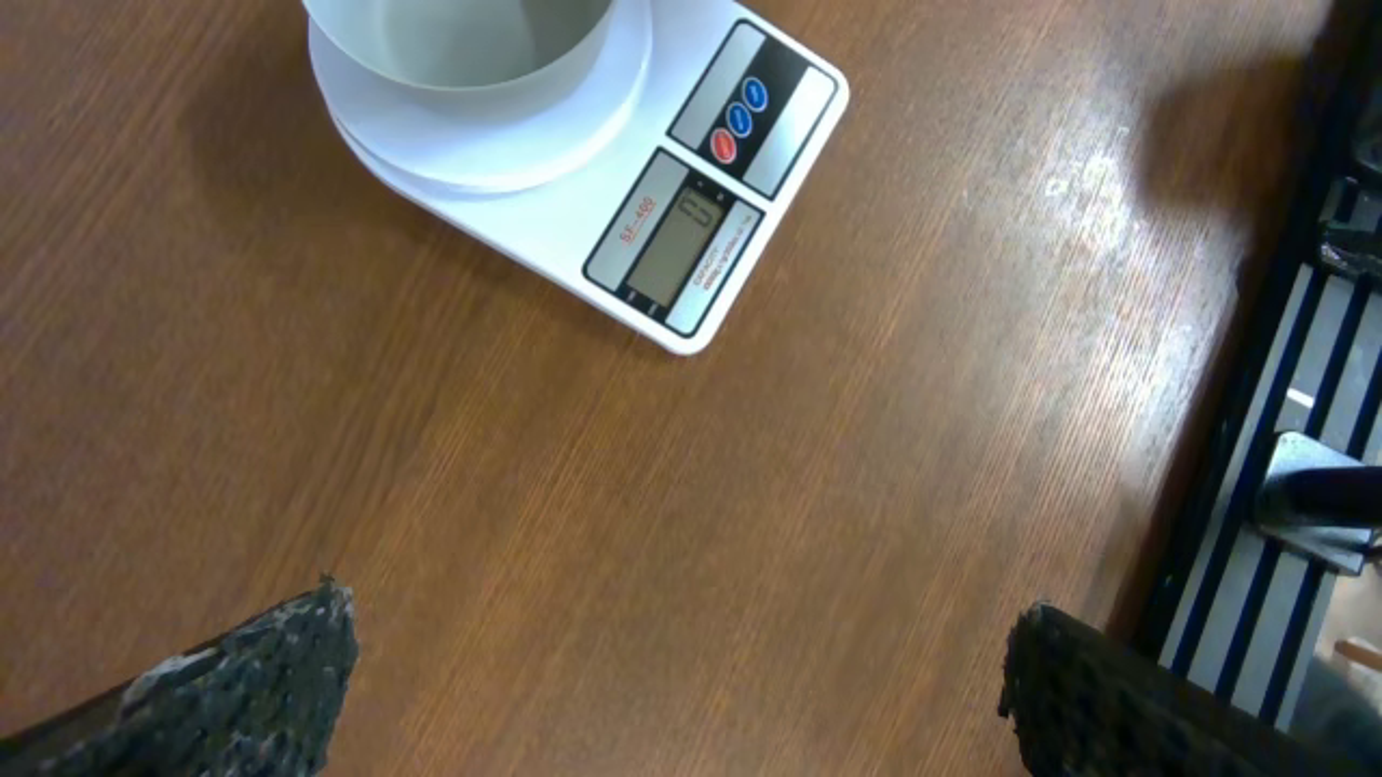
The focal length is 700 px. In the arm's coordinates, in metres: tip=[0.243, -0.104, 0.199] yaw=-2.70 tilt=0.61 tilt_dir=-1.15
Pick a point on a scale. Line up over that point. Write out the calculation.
Scale: pixel (620, 180)
Spot straight below the gripper: (681, 544)
Offset right in the image ≈ -0.028 m
Offset up in the image ≈ 0.155 m
Image right, in the arm's axes = (cos(yaw), sin(yaw)) = (cos(-2.70), sin(-2.70)) = (-0.904, -0.427)
Image up, in the arm's axes = (-sin(yaw), cos(yaw)) = (0.427, -0.904)
Move = offset right * image right + offset up * image up = -0.028 * (-0.904, -0.427) + 0.155 * (0.427, -0.904) = (0.091, -0.128) m
Goal = tip + move = (0.243, -0.104) + (0.091, -0.128) = (0.334, -0.232) m
Distance to move = sqrt(0.091^2 + (-0.128)^2) = 0.157 m
Lined up to begin with (within 0.02 m)? 0.157 >= 0.02, so no
